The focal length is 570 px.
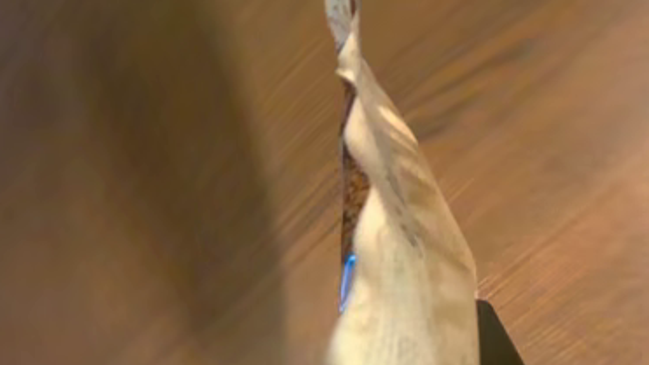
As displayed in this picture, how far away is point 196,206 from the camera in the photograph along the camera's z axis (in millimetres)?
313

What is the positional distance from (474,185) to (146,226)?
17.8 cm

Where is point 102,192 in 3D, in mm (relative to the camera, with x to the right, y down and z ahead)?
(-117, 4, 329)

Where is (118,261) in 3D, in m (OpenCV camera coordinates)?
(-0.111, 0.042, 0.339)

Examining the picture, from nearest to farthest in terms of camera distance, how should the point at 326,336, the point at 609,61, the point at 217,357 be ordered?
the point at 609,61 < the point at 326,336 < the point at 217,357

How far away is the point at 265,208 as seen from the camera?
0.301 metres

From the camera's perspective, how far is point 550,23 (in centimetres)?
23.0

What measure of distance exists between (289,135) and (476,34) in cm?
10.3

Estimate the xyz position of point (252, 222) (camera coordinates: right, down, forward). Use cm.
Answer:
(-3.5, 2.0, 30.5)

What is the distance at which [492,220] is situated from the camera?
264 mm

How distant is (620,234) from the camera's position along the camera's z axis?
247 mm

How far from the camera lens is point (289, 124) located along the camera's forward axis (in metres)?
0.283

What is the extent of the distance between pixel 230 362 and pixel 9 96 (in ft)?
0.613

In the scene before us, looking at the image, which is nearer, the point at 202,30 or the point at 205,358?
the point at 202,30

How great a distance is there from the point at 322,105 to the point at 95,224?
15.0cm

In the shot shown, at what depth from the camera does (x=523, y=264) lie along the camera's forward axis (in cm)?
26.6

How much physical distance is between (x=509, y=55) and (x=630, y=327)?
0.468 feet

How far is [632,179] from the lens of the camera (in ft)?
0.782

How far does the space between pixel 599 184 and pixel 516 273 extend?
58mm

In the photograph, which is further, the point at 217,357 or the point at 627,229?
the point at 217,357

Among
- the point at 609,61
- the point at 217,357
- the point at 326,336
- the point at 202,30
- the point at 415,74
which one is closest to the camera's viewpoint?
the point at 609,61

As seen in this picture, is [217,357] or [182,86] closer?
[182,86]

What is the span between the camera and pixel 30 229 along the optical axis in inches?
13.81
